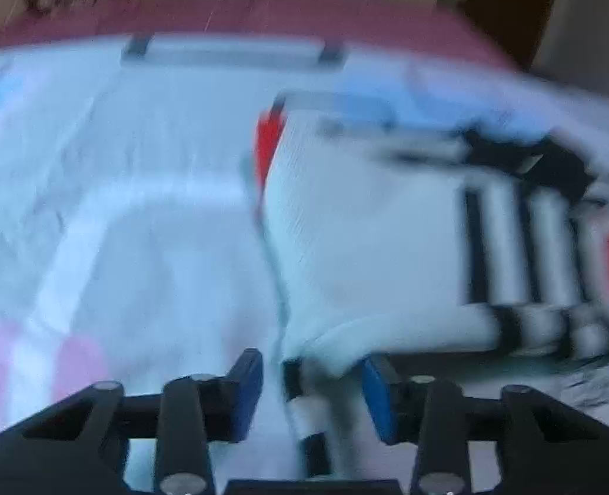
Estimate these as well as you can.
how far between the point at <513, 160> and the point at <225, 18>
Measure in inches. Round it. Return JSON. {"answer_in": 52}
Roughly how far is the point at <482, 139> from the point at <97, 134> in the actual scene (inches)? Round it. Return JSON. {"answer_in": 12}
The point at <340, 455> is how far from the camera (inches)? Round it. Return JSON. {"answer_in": 6}
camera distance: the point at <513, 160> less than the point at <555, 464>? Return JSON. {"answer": false}
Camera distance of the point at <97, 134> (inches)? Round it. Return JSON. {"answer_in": 11}
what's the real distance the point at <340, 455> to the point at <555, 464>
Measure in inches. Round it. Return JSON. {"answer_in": 4}
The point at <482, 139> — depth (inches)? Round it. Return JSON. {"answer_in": 14}
